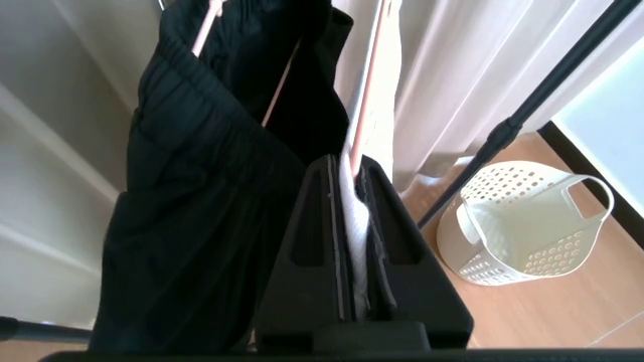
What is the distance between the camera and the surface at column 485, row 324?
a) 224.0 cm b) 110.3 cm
b) 110.3 cm
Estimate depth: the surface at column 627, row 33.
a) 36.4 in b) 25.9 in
a) 36.4 in
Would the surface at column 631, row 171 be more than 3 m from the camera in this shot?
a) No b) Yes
a) No
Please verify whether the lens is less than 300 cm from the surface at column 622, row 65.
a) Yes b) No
a) Yes
